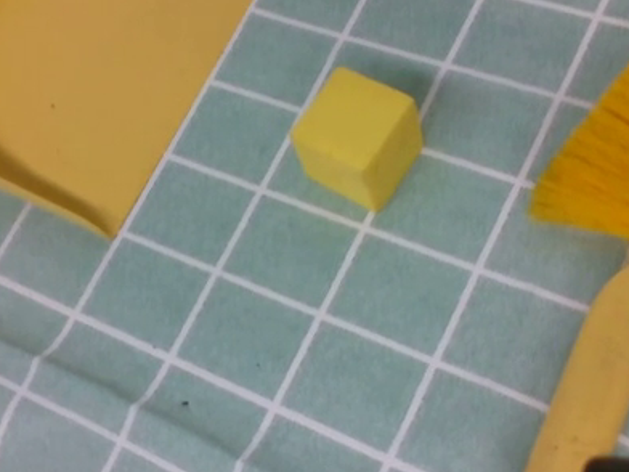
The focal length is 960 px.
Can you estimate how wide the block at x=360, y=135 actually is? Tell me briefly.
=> I'd estimate 4.7 centimetres.
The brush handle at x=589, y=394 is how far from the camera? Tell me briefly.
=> Somewhere near 31.5 centimetres.
